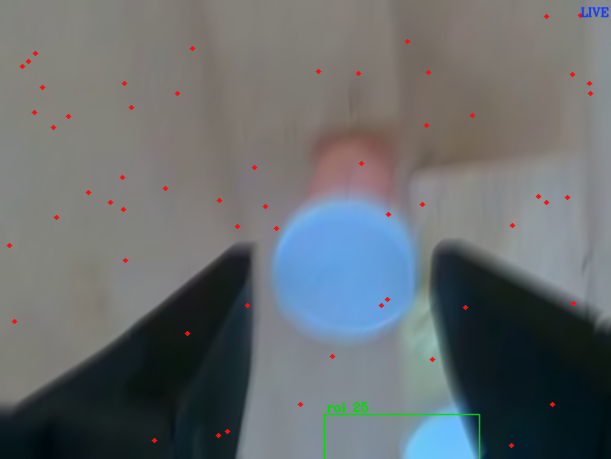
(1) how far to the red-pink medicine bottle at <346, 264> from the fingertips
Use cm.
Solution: 0.7 cm
